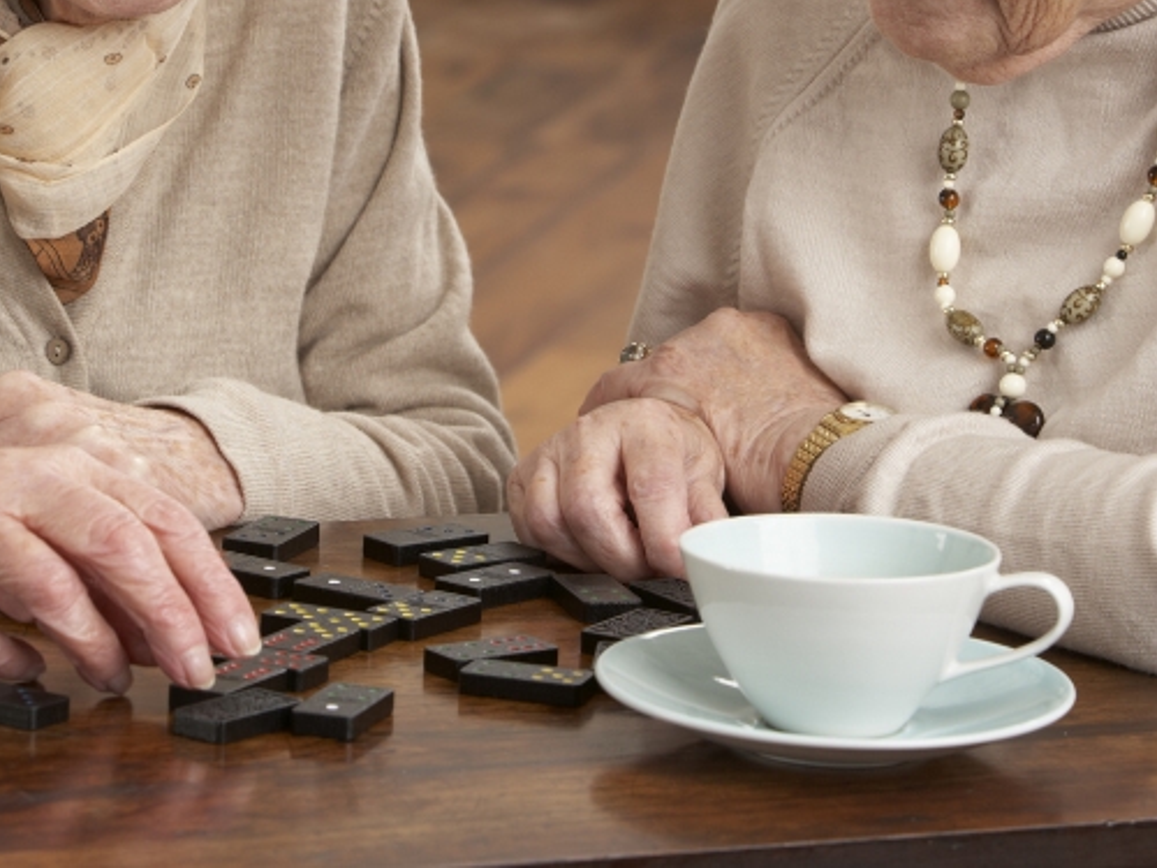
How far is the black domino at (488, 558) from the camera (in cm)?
241.3
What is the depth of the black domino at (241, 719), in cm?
221.6
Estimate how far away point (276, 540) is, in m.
2.412
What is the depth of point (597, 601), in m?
2.360
